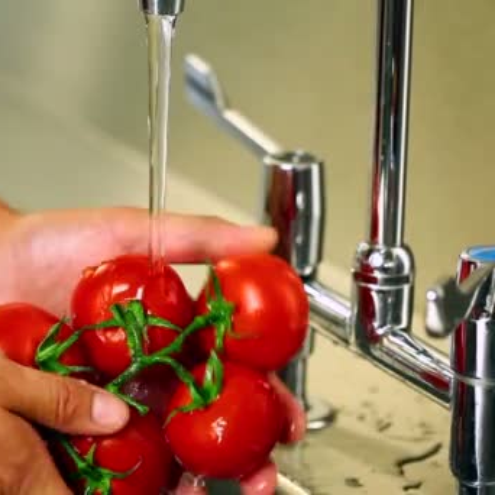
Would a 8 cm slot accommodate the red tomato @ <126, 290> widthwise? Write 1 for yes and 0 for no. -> 1
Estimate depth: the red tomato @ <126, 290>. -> Estimated at 44.9 in.
